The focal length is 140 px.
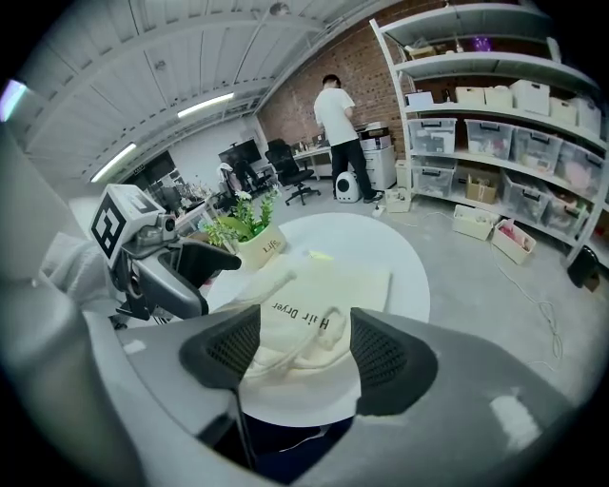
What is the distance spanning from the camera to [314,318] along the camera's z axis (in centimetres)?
19.2

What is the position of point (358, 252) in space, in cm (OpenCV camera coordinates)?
(10.7, 2.7, 27.4)

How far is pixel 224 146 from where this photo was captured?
370.1 cm

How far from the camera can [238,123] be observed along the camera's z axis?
363.3 centimetres

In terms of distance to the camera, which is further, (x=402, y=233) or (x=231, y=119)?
(x=231, y=119)

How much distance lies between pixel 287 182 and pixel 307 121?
1.641m

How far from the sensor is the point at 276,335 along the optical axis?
18.6 centimetres

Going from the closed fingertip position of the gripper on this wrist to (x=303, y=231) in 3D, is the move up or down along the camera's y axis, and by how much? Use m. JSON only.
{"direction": "up", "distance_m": 0.074}

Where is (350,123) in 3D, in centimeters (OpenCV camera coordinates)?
(53.1, -131.8, 134.2)

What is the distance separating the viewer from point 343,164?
1.777 metres

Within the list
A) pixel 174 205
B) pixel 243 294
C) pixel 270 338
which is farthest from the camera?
pixel 174 205

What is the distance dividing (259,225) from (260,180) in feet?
13.409

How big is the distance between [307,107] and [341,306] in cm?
350.5

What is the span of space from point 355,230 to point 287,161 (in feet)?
8.229

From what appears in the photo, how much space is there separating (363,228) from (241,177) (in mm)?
4150

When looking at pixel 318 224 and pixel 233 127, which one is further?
pixel 233 127

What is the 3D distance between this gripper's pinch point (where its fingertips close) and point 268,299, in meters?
0.166

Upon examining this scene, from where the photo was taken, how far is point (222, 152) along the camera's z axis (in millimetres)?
3611

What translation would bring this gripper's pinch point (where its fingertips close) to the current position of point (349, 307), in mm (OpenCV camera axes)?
(71, 43, 79)

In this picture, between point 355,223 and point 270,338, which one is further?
point 355,223

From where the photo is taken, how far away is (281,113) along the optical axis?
2.968 meters

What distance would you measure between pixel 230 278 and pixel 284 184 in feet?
7.258

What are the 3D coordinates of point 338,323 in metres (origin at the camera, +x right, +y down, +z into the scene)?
(0.045, 0.112, 0.172)

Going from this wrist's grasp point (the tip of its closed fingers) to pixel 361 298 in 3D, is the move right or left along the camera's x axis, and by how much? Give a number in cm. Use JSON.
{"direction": "right", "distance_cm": 8.9}

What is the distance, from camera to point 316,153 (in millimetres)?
2302

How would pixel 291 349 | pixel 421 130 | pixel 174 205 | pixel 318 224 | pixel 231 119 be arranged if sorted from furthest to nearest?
pixel 231 119
pixel 174 205
pixel 421 130
pixel 318 224
pixel 291 349

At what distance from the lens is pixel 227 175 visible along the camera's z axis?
2.656m
